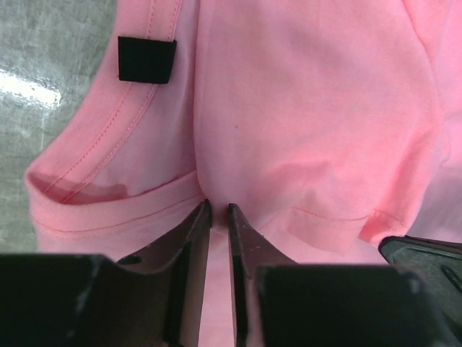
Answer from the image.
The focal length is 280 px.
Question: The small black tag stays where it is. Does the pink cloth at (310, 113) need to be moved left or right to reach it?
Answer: left

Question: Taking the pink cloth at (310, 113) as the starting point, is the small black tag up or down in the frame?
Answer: up

